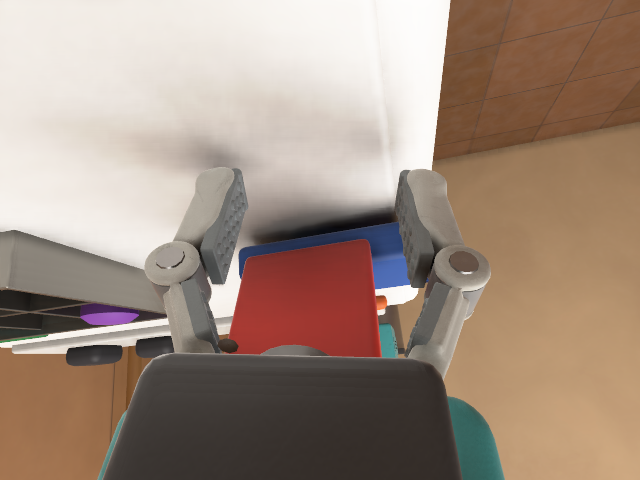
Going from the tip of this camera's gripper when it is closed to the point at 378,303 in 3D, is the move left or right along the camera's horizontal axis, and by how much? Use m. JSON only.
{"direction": "right", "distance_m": 0.066}

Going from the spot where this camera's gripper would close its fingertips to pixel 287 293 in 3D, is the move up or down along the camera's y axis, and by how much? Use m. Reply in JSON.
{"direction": "down", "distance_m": 0.034}

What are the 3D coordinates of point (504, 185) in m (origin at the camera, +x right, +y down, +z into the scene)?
(0.888, -0.262, 1.887)

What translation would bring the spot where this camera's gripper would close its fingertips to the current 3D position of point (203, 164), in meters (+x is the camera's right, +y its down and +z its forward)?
(-0.039, -0.014, 0.010)

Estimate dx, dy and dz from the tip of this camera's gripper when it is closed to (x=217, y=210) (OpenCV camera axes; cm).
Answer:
(-2.8, 0.3, -1.3)

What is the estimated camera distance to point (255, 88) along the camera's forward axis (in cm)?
9.7

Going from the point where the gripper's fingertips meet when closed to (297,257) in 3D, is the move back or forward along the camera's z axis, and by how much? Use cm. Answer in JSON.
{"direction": "forward", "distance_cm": 5.9}

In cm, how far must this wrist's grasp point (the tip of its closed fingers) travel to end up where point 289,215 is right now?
6.4

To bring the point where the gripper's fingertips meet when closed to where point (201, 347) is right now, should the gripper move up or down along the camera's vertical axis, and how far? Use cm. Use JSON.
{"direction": "down", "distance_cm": 3.4}

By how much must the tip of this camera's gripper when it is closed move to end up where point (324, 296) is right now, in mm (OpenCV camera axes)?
(2, 34, 38)

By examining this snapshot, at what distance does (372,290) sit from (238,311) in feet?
0.184

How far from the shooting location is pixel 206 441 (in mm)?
35

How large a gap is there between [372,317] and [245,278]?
6.3 cm

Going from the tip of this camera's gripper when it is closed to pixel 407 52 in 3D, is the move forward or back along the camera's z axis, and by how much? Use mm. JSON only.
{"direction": "back", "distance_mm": 23}

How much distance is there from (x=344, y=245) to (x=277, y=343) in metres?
0.054

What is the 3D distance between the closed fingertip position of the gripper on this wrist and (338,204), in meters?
0.056

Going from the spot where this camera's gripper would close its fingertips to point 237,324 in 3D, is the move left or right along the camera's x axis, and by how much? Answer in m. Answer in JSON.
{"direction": "left", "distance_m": 0.033}

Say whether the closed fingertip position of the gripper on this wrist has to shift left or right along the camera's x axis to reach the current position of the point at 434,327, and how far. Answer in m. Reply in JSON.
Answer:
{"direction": "right", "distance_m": 0.024}

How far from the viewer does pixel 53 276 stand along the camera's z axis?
181 millimetres

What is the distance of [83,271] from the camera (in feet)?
0.651
